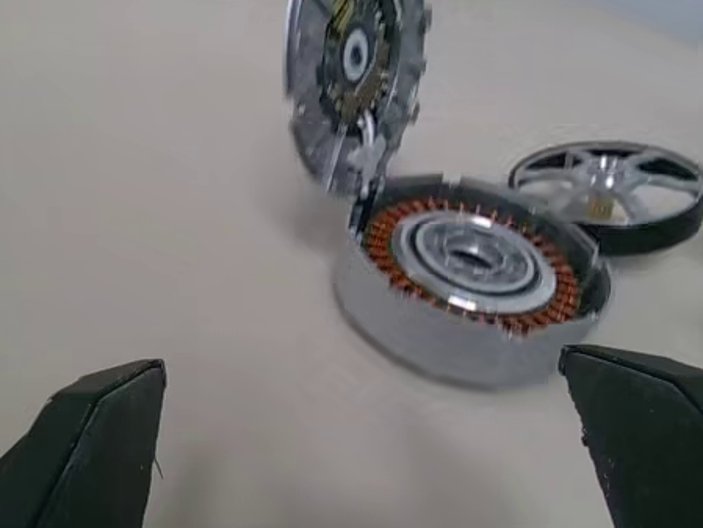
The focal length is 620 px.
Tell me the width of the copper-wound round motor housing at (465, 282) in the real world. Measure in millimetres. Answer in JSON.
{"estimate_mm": 82}
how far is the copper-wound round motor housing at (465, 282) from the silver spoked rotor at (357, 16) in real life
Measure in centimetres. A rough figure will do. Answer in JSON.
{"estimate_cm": 9}
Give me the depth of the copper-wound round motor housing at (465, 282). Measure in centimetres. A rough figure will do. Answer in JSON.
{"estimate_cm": 20}
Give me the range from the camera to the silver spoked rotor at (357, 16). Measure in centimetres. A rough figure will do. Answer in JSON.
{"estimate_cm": 20}
